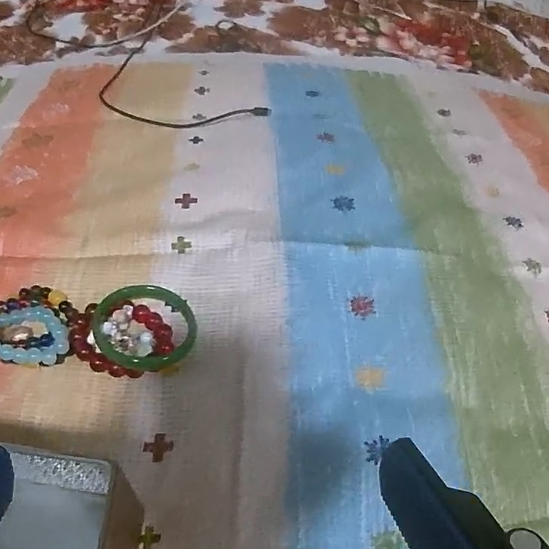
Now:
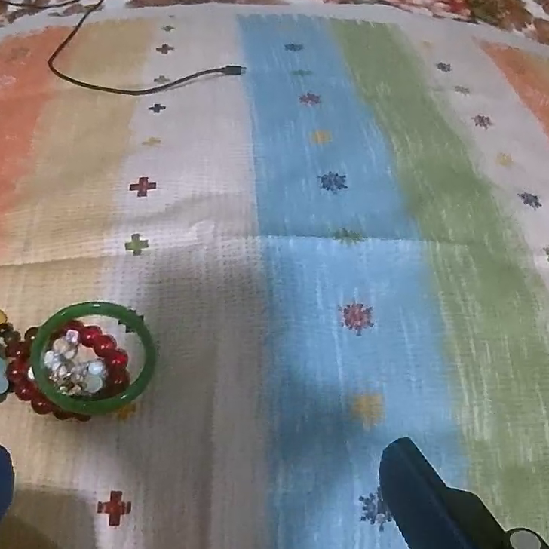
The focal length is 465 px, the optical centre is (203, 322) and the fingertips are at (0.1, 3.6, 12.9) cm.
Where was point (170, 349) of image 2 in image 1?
[208, 326]
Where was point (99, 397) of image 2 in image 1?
[148, 359]
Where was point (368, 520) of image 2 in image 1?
[372, 463]
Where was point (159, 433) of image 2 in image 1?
[198, 389]
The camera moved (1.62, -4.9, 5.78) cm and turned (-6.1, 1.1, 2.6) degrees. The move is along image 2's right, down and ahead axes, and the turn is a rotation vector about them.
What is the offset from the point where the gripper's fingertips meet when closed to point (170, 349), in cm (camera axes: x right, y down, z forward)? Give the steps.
Match in image 1: (208, 326)
Lens distortion: small
With the camera's turn undone = (208, 326) rotated by (6.1, -1.1, -2.6) degrees = (198, 276)
Parallax in y = 276 − 349 = -73 px
Pixels from centre = 276 − 322 = -46 px
Depth = (focal length × move down − pixels from centre × move ahead) ÷ parallax = (465 × (-4.9) − (-46) × 5.78) ÷ (-73) = (-2278.5 − (-265.88)) ÷ (-73) = -2012.62 ÷ (-73) = 27.6 cm
Right of the camera = (x − centre x) × depth ÷ focal length = (170 − 203) × 27.6 ÷ 465 = -2.0 cm
Down from the camera = (y − centre y) × depth ÷ focal length = (349 − 322) × 27.6 ÷ 465 = 1.6 cm
From the fingertips = (right, down, depth) − fingertips = (-2.0, 1.6, 27.6) − (0.1, 3.6, 12.9) = (-2.1, -2.0, 14.7) cm
Is that point where the fingertips would close? no
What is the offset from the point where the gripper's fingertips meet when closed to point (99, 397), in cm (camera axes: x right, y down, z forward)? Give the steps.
Match in image 1: (148, 359)
Lens distortion: small
With the camera's turn undone = (148, 359) rotated by (6.1, -1.1, -2.6) degrees = (140, 312)
Parallax in y = 312 − 397 = -85 px
Pixels from centre = 312 − 322 = -10 px
Depth = (focal length × move down − pixels from centre × move ahead) ÷ parallax = (465 × (-4.9) − (-10) × 5.78) ÷ (-85) = (-2278.5 − (-57.8)) ÷ (-85) = -2220.7 ÷ (-85) = 26.1 cm
Right of the camera ≈ -6.0 cm
Down from the camera ≈ 4.3 cm
From the fingertips = (right, down, depth) − fingertips = (-6.0, 4.3, 26.1) − (0.1, 3.6, 12.9) = (-6.1, 0.7, 13.2) cm
Is that point where the fingertips would close? no
